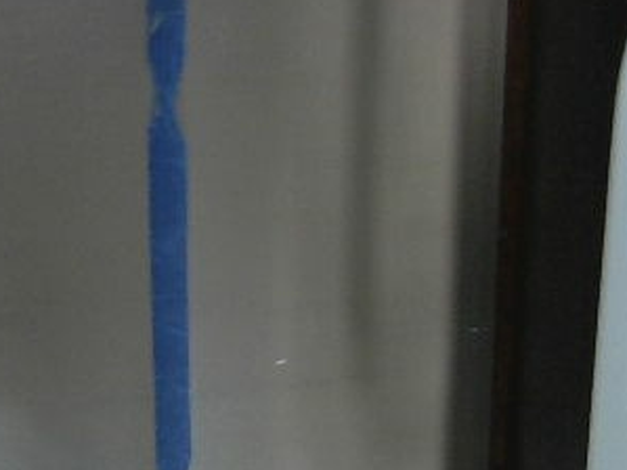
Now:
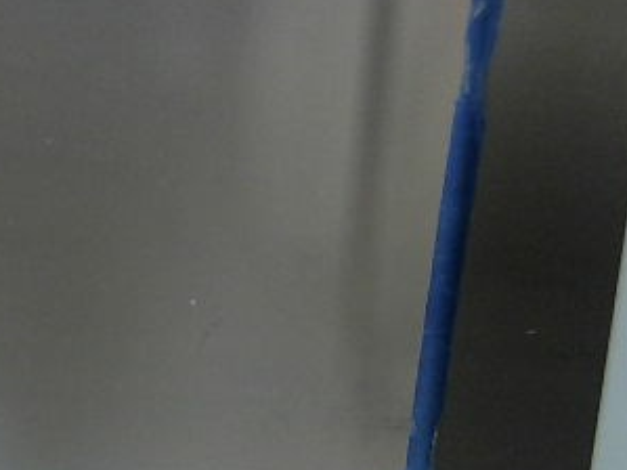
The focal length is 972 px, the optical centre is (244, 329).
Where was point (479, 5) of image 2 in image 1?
[156, 18]
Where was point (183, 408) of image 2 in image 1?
out of view
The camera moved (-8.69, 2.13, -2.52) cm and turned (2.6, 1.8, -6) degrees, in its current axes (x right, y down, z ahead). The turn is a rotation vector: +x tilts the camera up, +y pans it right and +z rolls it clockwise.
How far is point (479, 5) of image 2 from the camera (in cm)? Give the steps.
Match in image 1: (156, 18)
Lens distortion: small
Without the rotation = (156, 18) rotated by (-2.6, -1.8, 6) degrees = (157, 56)
Shift in x = 157 - 479 = -322 px
Pixels from centre = 157 - 244 = -87 px
Depth = (focal length * move right - pixels from centre * move ahead) / shift = (972 * (-8.69) - (-87) * (-2.52)) / (-322) = (-8446.68 - 219.24) / (-322) = -8665.92 / (-322) = 26.9 cm
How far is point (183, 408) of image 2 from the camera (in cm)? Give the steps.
Match in image 1: out of view, so can't triangulate
Depth ~ 26.7 cm
